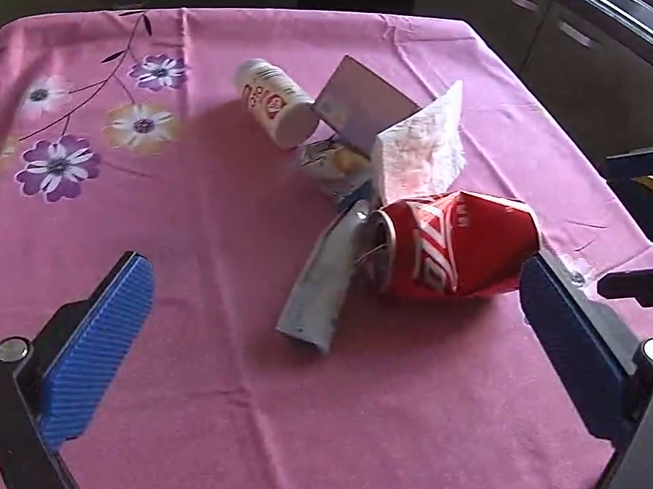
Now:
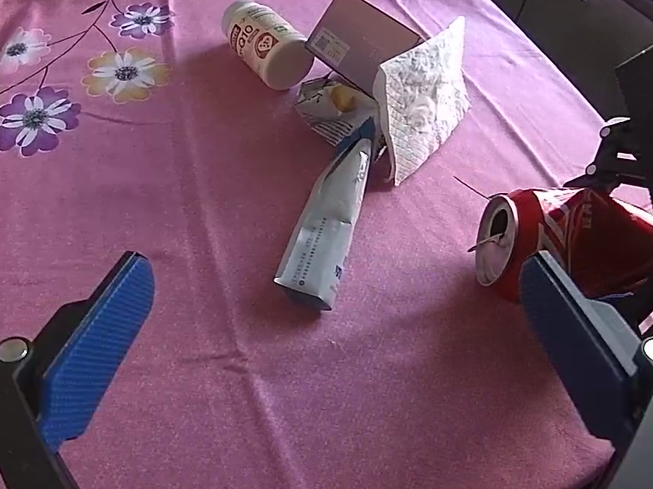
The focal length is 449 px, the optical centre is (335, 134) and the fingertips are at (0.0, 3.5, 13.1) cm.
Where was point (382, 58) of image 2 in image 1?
[380, 127]
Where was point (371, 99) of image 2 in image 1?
[370, 163]
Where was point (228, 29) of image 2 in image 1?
[240, 87]
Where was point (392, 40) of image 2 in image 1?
[390, 109]
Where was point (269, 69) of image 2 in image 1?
[278, 129]
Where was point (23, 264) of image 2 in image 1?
[47, 303]
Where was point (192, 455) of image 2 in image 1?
[196, 476]
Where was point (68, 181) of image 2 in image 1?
[90, 228]
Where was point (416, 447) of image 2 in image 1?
[398, 478]
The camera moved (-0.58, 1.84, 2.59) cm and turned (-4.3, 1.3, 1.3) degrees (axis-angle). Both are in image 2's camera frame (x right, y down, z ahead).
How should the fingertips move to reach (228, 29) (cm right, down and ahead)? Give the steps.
Match in image 1: (240, 87)
Lens distortion: too large to triangulate
Depth by eye ≈ 35.4 cm
Right of the camera ≈ -8.8 cm
Down from the camera ≈ -8.6 cm
Offset = (right, down, depth) - fingertips = (-8.8, -8.6, 35.4) - (0.0, 3.5, 13.1) = (-8.8, -12.1, 22.3) cm
Is that point where the fingertips would close? no
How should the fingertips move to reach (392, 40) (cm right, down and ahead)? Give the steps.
Match in image 1: (390, 109)
Lens distortion: small
Corrected for the turn = (390, 109) rotated by (4.3, -1.3, -1.3) degrees = (379, 74)
Disparity in y = 74 - 40 = 34 px
Pixels from centre = 74 - 134 = -60 px
Depth = (focal length * move down - pixels from centre * move ahead) / disparity = (449 * 1.84 - (-60) * 2.59) / 34 = (826.16 - (-155.4)) / 34 = 981.56 / 34 = 28.9 cm
Right of the camera ≈ 3.8 cm
Down from the camera ≈ -6.2 cm
Offset = (right, down, depth) - fingertips = (3.8, -6.2, 28.9) - (0.0, 3.5, 13.1) = (3.8, -9.7, 15.8) cm
Is that point where the fingertips would close? no
